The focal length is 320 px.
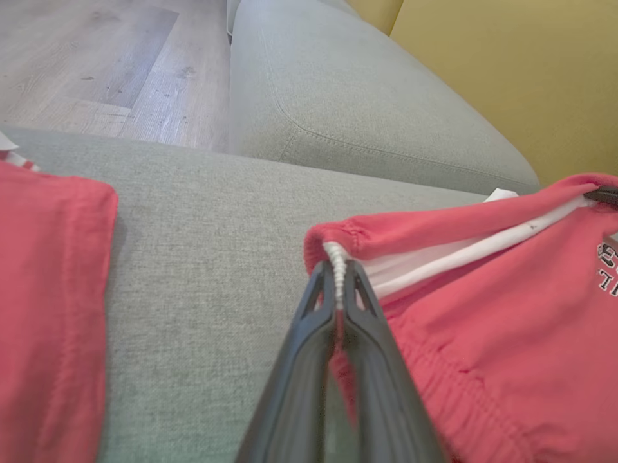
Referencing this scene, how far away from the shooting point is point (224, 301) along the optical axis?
0.14 metres

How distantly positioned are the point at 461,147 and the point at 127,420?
54.7 cm

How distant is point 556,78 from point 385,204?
66.3 centimetres

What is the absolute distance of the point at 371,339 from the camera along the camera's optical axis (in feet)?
0.24

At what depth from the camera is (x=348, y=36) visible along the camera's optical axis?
31.10 inches

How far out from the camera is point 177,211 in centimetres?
17.9

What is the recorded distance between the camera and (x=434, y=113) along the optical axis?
0.54 m

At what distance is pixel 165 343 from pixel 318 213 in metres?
0.12

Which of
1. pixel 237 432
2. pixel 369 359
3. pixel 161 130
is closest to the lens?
pixel 369 359

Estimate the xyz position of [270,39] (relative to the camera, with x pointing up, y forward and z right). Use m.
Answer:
(0.386, 0.651, -0.076)

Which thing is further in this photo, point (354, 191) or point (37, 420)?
point (354, 191)

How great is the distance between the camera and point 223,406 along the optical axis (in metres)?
0.11

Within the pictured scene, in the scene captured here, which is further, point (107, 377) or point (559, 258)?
point (559, 258)

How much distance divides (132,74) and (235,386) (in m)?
1.27

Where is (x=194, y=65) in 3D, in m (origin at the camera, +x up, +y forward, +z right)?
(0.660, 1.304, -0.453)

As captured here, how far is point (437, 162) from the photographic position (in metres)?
0.48

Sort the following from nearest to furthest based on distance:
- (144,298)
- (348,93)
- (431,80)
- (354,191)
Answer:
(144,298)
(354,191)
(348,93)
(431,80)

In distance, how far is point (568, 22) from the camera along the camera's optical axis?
61.7 cm

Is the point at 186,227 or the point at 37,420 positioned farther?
the point at 186,227

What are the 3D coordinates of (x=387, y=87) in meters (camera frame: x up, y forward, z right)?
(0.253, 0.551, 0.138)

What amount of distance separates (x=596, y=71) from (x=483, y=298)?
70.4cm

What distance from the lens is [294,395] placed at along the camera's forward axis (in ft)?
0.19

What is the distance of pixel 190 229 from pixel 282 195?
2.82 inches
